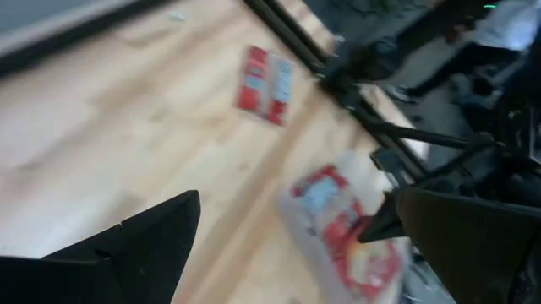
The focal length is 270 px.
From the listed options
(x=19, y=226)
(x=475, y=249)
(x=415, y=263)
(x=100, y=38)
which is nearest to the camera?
(x=475, y=249)

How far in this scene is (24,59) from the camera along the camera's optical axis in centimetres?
35.7

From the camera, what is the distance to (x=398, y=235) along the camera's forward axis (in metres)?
0.37

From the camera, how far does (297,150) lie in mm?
585

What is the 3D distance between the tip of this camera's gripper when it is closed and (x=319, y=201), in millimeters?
380

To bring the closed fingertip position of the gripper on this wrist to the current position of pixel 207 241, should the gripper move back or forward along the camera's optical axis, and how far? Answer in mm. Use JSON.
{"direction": "forward", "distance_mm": 292}

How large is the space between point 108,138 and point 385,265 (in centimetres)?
50.3

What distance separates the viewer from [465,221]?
75 mm

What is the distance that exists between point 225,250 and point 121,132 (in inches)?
9.11

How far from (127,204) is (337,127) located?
1.652 feet

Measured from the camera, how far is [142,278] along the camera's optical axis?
0.236 feet

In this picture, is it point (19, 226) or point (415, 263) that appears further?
point (415, 263)

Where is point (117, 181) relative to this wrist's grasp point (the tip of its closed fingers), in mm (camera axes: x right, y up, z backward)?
(-219, -16, -256)

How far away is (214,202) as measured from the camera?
43.4cm

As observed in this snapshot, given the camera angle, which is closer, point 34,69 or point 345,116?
point 34,69

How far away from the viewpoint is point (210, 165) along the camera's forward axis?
1.502 ft

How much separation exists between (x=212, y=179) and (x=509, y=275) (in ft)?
1.37

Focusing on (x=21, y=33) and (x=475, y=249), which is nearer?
(x=475, y=249)

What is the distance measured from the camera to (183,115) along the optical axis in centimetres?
46.7

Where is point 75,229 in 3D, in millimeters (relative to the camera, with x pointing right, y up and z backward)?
(-231, -87, -317)

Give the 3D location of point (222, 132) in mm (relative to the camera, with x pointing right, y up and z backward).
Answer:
(-92, 41, -500)

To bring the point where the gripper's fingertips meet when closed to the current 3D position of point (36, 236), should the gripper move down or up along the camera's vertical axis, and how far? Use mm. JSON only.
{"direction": "down", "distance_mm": 70}

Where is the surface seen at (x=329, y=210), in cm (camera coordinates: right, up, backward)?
(9.9, -9.8, -48.1)

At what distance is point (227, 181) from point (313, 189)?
0.15 meters

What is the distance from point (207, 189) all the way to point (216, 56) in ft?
0.95

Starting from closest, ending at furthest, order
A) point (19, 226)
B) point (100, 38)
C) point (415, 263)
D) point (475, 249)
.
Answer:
point (475, 249), point (19, 226), point (100, 38), point (415, 263)

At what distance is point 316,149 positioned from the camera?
2.028ft
